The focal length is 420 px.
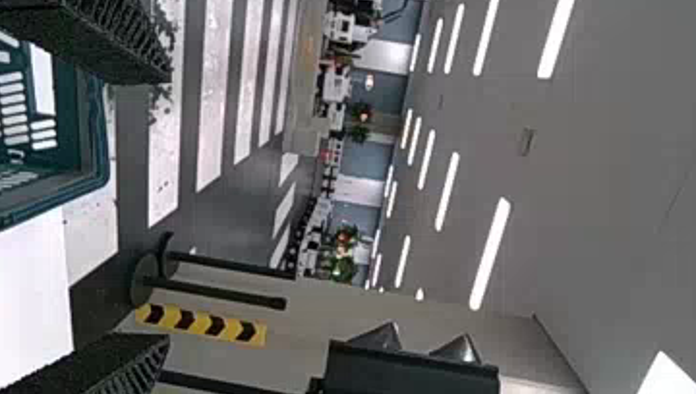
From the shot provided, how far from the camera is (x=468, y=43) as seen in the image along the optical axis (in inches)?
277.33

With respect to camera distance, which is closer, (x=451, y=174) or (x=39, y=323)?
(x=39, y=323)

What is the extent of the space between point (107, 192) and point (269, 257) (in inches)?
209.58

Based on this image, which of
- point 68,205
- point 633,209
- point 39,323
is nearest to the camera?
point 39,323

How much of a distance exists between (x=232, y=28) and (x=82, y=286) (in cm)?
233.4

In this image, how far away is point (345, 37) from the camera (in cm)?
871.8

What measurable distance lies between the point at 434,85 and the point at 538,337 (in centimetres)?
742.6

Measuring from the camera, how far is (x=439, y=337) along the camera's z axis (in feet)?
8.998

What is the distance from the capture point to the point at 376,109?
1462.4 centimetres

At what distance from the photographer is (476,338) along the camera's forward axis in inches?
109.33

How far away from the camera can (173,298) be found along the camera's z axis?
8.408 feet

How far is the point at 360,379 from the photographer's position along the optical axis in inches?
66.79

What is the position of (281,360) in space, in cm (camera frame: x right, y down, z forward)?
(-40.2, 98.3, 247.1)

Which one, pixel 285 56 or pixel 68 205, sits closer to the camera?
pixel 68 205

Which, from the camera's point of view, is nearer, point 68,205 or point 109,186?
point 68,205

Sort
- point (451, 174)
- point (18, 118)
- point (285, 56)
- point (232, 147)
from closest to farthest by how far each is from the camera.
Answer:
point (18, 118)
point (232, 147)
point (285, 56)
point (451, 174)

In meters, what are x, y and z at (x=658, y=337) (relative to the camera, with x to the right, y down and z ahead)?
(1.461, 0.664, 2.011)

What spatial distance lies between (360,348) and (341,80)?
789.6 cm

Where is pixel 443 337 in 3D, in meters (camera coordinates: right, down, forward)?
(0.624, 0.922, 2.750)

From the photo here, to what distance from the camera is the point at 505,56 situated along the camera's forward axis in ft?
16.643

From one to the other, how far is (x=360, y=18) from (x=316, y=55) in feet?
7.582

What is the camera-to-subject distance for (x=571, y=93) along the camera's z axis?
10.933 feet

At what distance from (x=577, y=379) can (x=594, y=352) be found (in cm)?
22.2
